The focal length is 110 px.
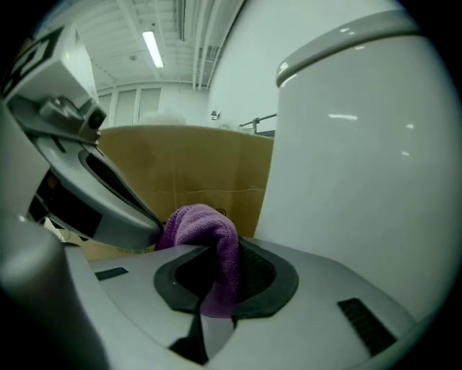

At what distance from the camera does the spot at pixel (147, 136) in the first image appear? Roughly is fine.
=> 15 cm
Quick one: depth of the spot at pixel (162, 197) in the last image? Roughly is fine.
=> 20 cm
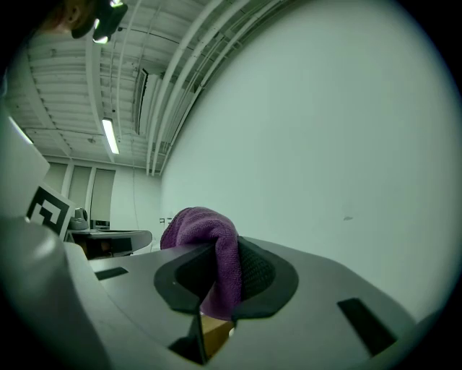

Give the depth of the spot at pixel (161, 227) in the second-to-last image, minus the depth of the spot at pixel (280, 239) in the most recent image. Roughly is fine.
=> -27 cm
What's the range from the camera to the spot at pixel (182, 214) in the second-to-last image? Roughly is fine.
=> 11 cm
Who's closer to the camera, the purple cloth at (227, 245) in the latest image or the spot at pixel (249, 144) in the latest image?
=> the purple cloth at (227, 245) in the latest image
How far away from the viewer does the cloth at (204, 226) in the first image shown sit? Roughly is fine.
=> 9 cm
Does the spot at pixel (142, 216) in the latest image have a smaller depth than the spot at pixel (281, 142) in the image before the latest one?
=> no
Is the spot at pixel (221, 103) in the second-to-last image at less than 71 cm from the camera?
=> no
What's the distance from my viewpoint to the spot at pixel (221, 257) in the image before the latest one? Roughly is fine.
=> 8 cm
